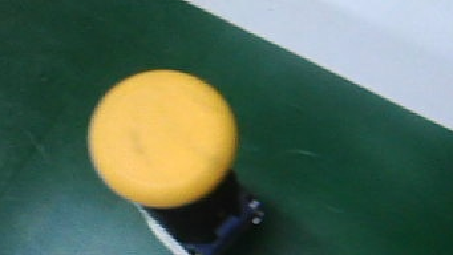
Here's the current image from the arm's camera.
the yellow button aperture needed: 0.034m
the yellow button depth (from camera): 0.150m
